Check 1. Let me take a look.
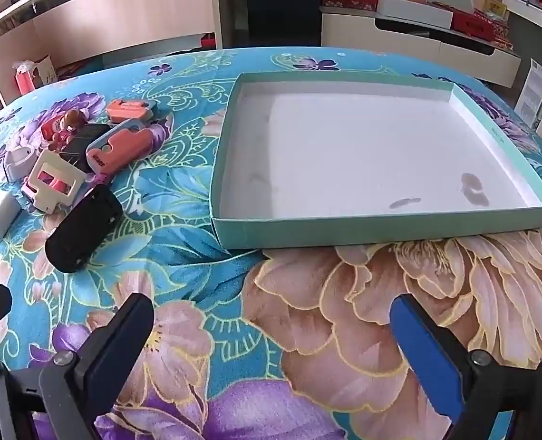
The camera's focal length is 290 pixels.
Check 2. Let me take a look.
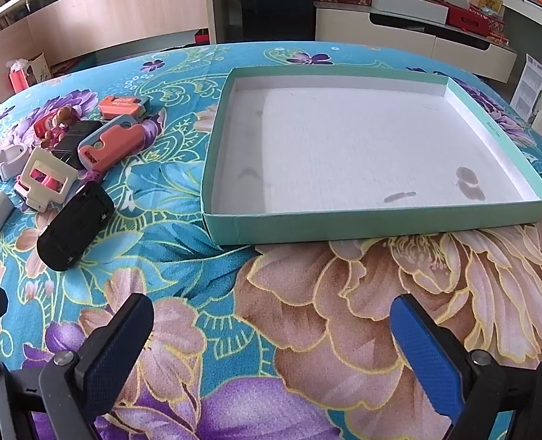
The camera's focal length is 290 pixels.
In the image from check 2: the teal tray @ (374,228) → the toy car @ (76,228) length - 21.0 centimeters
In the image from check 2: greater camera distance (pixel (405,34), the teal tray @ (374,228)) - pixel (405,34)
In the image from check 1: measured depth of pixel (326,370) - 14.1 centimeters
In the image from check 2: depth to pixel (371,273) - 17.4 centimeters
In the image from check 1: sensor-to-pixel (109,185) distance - 24.3 centimeters
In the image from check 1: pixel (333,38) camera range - 116.9 centimeters
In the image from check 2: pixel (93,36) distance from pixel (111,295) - 169.9 centimeters
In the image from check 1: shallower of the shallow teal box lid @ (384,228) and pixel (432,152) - the shallow teal box lid @ (384,228)
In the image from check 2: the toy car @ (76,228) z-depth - 18.1 centimeters
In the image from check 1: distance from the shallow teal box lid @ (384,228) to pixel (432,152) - 13.6 centimeters
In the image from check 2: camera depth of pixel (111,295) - 16.6 centimeters
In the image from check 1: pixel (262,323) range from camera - 16.0 centimeters
